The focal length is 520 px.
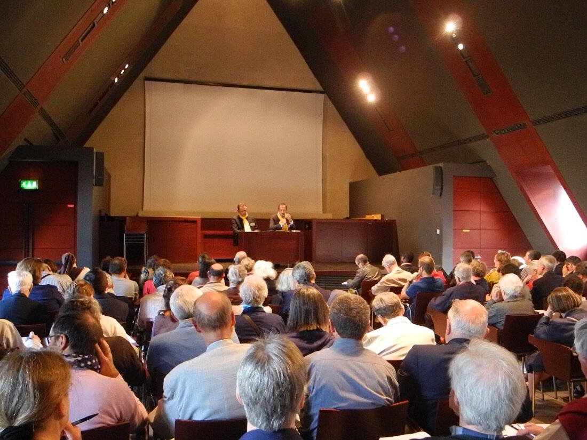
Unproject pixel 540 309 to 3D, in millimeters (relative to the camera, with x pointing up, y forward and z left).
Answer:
(-969, 5652, -2673)

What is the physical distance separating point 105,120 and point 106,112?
205 mm

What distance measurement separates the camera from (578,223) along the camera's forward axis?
946cm

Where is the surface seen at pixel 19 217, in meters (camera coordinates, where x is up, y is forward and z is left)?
(0.04, 8.72, 4.57)

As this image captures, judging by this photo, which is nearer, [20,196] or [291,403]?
[291,403]

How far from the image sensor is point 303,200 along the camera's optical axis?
1352 cm

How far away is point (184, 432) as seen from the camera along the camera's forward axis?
2.00 metres

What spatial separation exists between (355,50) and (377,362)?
381 inches

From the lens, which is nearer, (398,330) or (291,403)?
(291,403)

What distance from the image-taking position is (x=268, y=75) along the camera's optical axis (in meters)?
13.5

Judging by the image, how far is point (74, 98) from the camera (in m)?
8.95

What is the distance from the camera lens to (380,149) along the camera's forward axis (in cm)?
1341

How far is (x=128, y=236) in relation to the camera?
10312 mm

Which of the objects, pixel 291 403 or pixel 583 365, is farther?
pixel 583 365

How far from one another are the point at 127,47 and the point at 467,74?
604 centimetres

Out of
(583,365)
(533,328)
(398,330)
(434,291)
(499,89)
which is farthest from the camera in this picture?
(499,89)

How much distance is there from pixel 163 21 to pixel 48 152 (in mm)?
3814

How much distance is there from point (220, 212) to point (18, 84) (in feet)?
22.7

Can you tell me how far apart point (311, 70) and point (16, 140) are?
790 centimetres

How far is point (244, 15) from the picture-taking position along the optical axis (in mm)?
13156

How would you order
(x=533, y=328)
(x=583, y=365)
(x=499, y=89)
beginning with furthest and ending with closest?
(x=499, y=89) > (x=533, y=328) > (x=583, y=365)

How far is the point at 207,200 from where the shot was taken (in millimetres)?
12836

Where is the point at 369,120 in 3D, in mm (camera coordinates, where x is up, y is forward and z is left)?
(2414, 12656, -1827)
